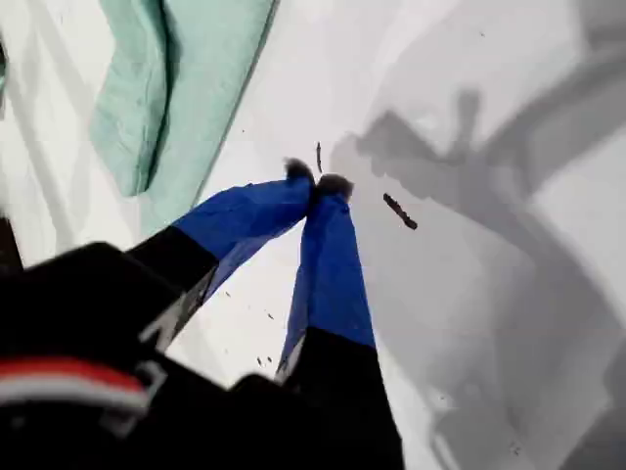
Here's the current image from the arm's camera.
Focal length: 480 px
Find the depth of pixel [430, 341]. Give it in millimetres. About 168 mm
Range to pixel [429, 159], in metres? About 0.150 m
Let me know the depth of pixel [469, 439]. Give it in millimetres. About 166 mm
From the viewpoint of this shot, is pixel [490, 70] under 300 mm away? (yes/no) Yes
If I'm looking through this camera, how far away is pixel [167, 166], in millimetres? About 274 mm
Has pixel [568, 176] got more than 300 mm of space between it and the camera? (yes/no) No
